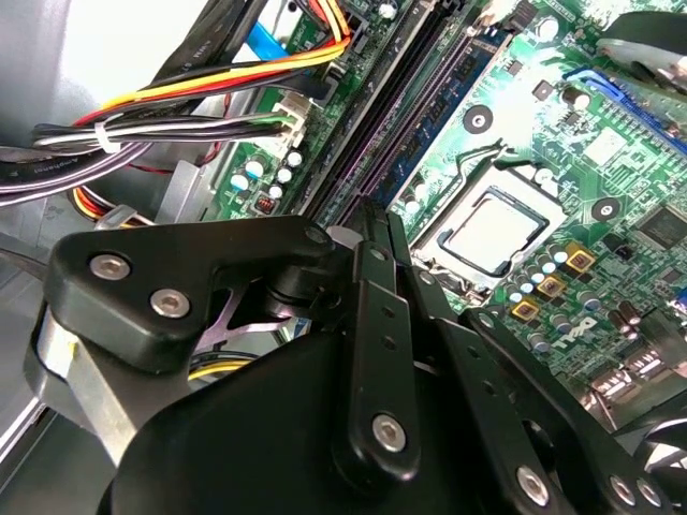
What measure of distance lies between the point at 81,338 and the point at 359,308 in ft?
0.173

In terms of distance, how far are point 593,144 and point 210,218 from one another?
176mm

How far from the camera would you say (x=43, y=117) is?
204 mm

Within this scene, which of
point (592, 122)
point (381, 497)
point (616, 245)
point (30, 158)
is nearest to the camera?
point (381, 497)

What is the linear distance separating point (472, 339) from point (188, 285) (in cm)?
6.6

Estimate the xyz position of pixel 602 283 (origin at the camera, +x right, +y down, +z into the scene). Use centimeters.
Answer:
(13.3, 1.5, 21.6)

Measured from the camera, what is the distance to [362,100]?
165mm

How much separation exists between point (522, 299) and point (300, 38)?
6.40 inches

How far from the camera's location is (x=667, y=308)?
220 millimetres

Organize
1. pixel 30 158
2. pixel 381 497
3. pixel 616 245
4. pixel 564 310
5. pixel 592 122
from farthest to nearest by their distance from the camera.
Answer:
1. pixel 564 310
2. pixel 616 245
3. pixel 592 122
4. pixel 30 158
5. pixel 381 497

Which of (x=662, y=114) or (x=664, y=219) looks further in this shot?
(x=664, y=219)

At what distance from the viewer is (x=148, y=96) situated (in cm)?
12.5

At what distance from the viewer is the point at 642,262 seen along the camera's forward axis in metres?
0.207

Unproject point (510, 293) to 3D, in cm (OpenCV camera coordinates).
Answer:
(8.6, 2.0, 21.6)

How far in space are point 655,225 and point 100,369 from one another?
0.225m

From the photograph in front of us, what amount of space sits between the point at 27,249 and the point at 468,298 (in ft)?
0.640

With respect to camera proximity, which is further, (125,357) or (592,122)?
(592,122)

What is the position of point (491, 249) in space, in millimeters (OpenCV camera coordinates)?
(71, -2, 202)

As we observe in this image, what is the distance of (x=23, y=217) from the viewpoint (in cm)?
16.2

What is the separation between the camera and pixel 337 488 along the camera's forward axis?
0.061 m

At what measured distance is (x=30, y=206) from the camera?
0.159m

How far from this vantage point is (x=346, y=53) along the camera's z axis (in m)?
0.160

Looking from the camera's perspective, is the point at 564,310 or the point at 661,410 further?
the point at 564,310
